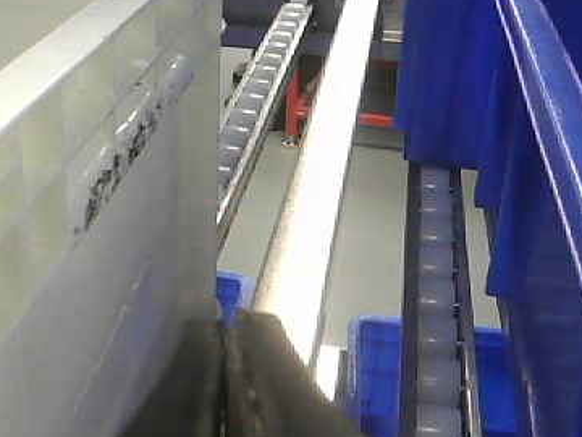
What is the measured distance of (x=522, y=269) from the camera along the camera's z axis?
0.413 metres

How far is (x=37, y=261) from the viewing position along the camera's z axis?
0.187 metres

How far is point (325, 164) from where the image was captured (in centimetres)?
56.8

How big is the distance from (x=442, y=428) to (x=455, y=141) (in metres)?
0.265

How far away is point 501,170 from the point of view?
1.648ft

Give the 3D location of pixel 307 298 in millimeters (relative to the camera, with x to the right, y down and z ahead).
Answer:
(9, 43, 437)

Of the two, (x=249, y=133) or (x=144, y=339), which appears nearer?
(x=144, y=339)

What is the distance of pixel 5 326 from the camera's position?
17.4cm

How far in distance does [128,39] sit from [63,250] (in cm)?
6.1

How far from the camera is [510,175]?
0.425m

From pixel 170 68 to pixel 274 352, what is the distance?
182 millimetres

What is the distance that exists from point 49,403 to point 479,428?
0.878ft

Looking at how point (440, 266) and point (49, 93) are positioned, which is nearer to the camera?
point (49, 93)

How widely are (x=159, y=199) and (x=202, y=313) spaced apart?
0.140 metres

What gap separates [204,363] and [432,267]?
0.453 metres

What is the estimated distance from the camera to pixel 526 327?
1.308 feet

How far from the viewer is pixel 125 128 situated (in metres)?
0.234

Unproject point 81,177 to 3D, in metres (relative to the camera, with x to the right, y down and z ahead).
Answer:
(-0.054, -0.011, 0.205)

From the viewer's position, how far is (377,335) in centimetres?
109.4

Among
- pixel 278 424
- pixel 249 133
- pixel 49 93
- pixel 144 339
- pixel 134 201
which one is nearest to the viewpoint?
pixel 278 424

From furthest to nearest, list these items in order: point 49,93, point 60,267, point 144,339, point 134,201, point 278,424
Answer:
point 144,339 > point 134,201 > point 60,267 > point 49,93 > point 278,424

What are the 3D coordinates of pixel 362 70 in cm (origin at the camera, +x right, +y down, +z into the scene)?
(6.4, -13.2, 71.1)

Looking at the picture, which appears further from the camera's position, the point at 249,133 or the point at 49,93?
the point at 249,133
